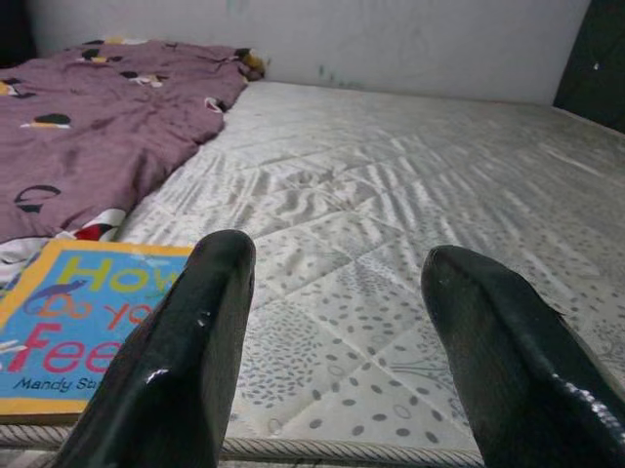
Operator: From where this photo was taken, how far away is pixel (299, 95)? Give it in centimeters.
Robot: ~122.4 centimeters
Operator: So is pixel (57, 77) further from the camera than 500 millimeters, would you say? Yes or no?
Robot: yes
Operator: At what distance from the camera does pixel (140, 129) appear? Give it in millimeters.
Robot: ~721 millimeters
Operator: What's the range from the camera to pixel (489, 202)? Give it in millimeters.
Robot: ~610 millimeters
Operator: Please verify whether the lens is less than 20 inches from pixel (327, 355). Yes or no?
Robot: yes
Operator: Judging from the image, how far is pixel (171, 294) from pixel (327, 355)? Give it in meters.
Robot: ~0.252 meters
